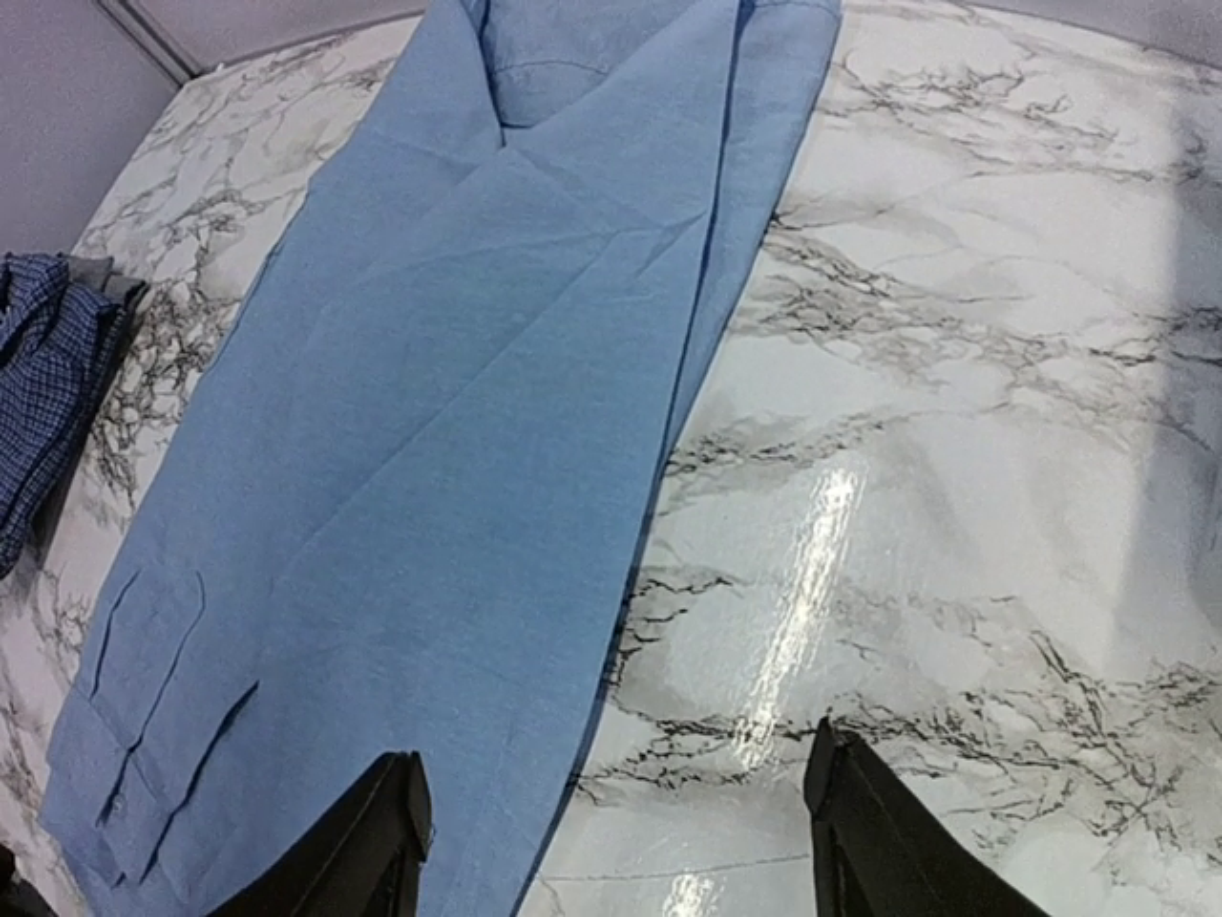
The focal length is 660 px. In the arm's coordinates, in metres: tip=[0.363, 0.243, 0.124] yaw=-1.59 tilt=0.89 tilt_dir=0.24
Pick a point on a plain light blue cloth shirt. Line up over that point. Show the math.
Plain light blue cloth shirt: at (379, 553)
Where the gripper would land: (707, 750)
Offset right in the picture: about -0.122 m
Offset up in the picture: about 0.074 m
Picture right, in the arm's axes = (cos(yaw), sin(yaw)) = (cos(-1.59), sin(-1.59)) = (-0.019, -1.000)
Picture up, in the arm's axes = (-sin(yaw), cos(yaw)) = (1.000, -0.019)
Move = offset right * picture right + offset up * picture up = -0.122 * (-0.019, -1.000) + 0.074 * (1.000, -0.019) = (0.076, 0.121) m
Goal = tip + move = (0.363, 0.243) + (0.076, 0.121) = (0.439, 0.364) m
Length of the move = sqrt(0.076^2 + 0.121^2) = 0.143 m
Lined up to begin with (within 0.02 m)? 0.143 >= 0.02, so no
